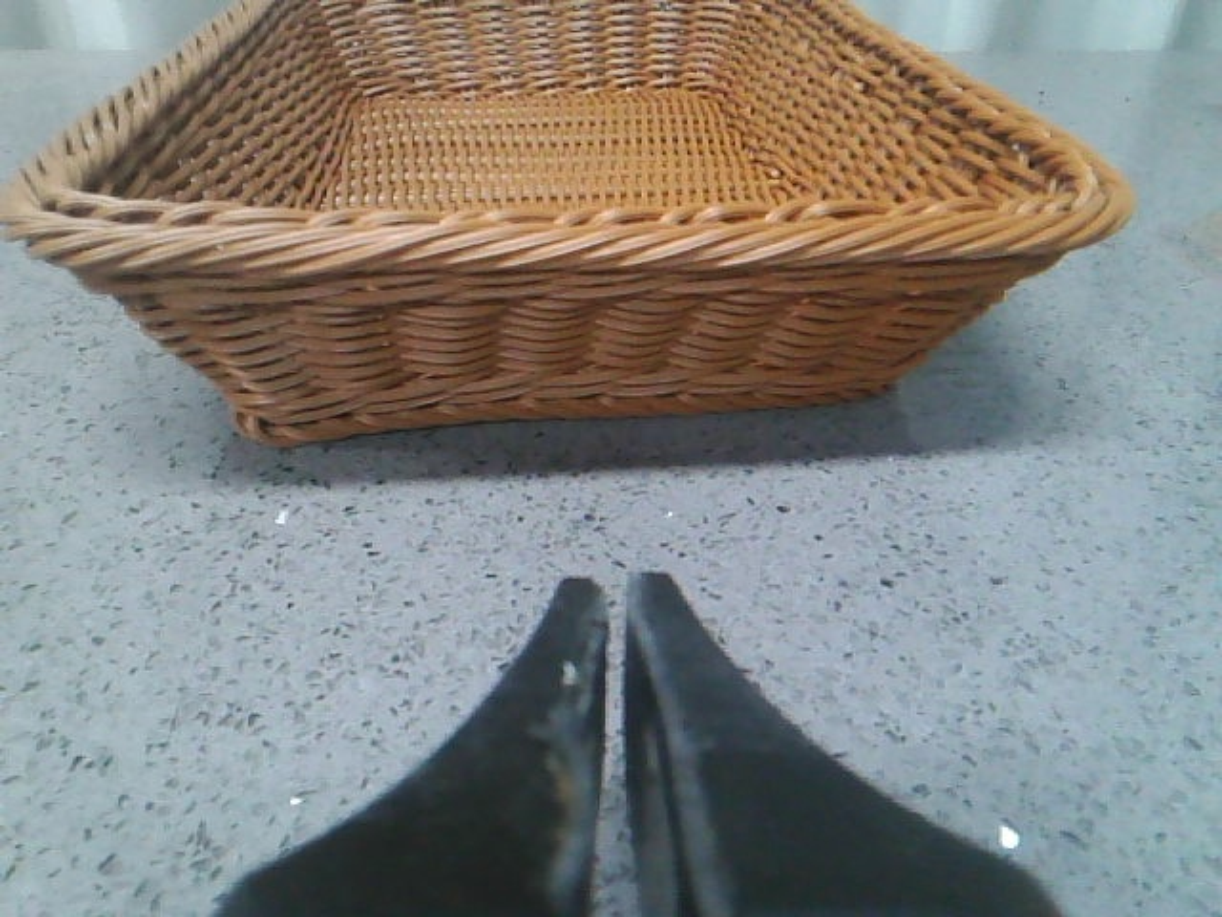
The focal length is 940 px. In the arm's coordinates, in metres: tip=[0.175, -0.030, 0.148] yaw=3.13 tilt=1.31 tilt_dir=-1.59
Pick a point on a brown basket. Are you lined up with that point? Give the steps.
Brown basket: pixel (554, 344)
Going straight down, the gripper lands at: (590, 878)
Offset right in the picture ≈ -0.011 m
Offset up in the picture ≈ 0.109 m
Picture right, in the arm's axes = (cos(yaw), sin(yaw)) = (cos(3.13), sin(3.13)) = (-1.000, 0.012)
Picture up, in the arm's axes = (-sin(yaw), cos(yaw)) = (-0.012, -1.000)
Move = offset right · picture right + offset up · picture up = -0.011 · (-1.000, 0.012) + 0.109 · (-0.012, -1.000) = (0.010, -0.109) m
Goal = tip + move = (0.175, -0.030) + (0.010, -0.109) = (0.185, -0.139) m
Distance to move = √(0.010² + (-0.109)²) = 0.109 m
Lined up (within 0.02 m)? 0.109 ≥ 0.02, so no
